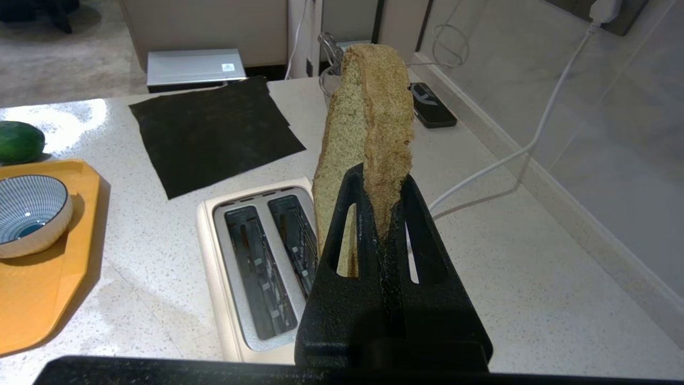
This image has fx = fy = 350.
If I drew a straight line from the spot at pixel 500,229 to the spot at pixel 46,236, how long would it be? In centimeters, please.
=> about 63.9 cm
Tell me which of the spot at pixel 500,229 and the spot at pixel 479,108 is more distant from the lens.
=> the spot at pixel 479,108
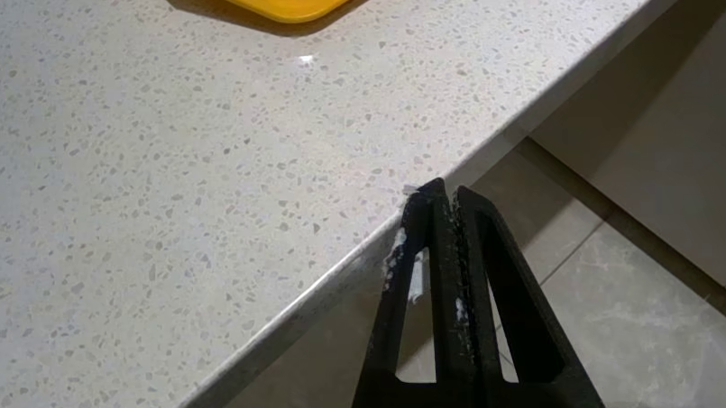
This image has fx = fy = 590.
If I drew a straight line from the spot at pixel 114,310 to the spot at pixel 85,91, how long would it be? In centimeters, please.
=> about 12.8 cm
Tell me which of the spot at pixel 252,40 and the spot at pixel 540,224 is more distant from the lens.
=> the spot at pixel 540,224
